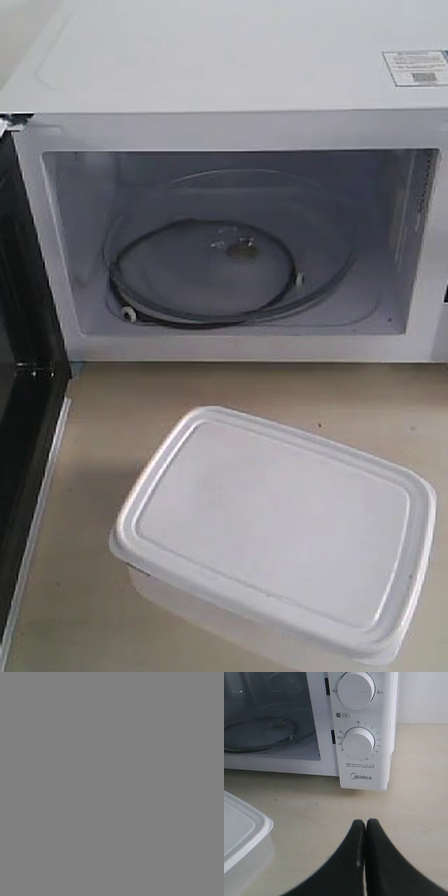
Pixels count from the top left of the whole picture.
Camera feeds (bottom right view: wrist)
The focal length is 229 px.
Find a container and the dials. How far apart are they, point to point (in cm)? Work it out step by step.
Container: pixel (237, 835), depth: about 27.6 cm
Dials: pixel (359, 742), depth: about 31.9 cm
Gap in the image plane: about 18.5 cm
Depth gap = 31.9 - 27.6 = 4.3 cm
Straight-line distance = sqrt(gap in the image plane^2 + depth gap^2) = sqrt(18.5^2 + 4.3^2) = 19.0 cm
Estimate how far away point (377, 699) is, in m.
0.294
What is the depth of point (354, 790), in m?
0.420
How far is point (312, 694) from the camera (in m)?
0.336
